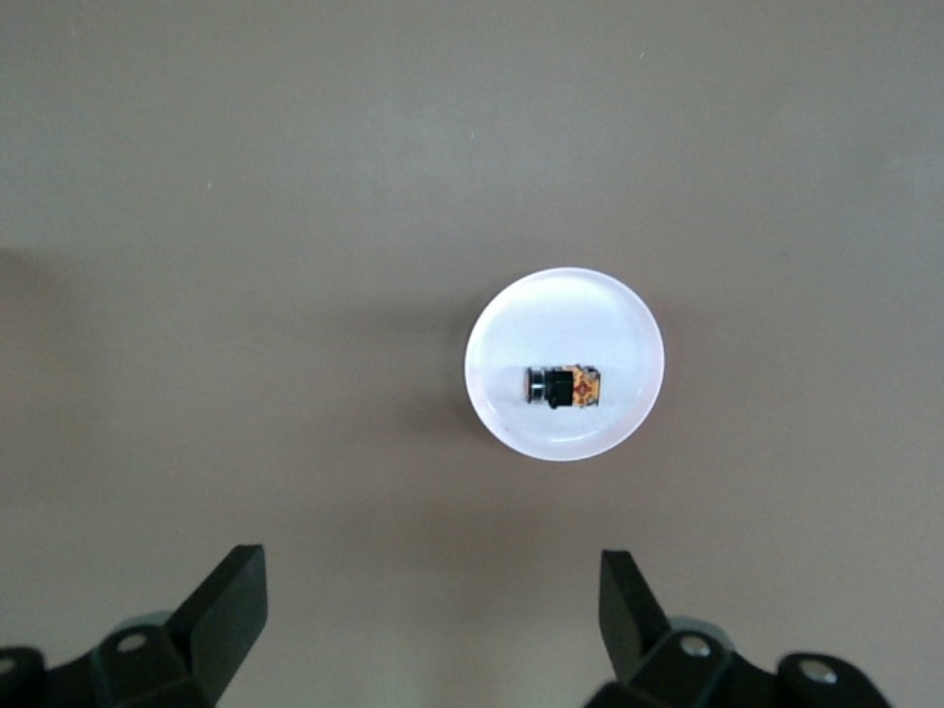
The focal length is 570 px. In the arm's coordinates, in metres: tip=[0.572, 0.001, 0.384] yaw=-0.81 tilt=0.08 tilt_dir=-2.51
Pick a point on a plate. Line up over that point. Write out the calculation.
Plate: at (558, 316)
Spot straight below the gripper: (464, 338)
Offset right in the picture ~ 0.089 m
Offset up in the picture ~ 0.022 m
Picture right, in the arm's axes = (cos(yaw), sin(yaw)) = (cos(-0.81), sin(-0.81)) = (0.689, -0.724)
Picture up, in the arm's axes = (-sin(yaw), cos(yaw)) = (0.724, 0.689)
Move = offset right * picture right + offset up * picture up = 0.089 * (0.689, -0.724) + 0.022 * (0.724, 0.689) = (0.077, -0.049) m
Target = tip + move = (0.572, 0.001) + (0.077, -0.049) = (0.649, -0.048) m
Length of the move = sqrt(0.077**2 + (-0.049)**2) = 0.091 m
Lined up before the move (within 0.02 m)? 0.091 >= 0.02, so no
